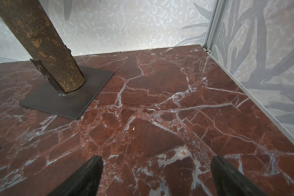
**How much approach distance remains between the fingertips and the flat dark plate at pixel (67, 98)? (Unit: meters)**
0.154m

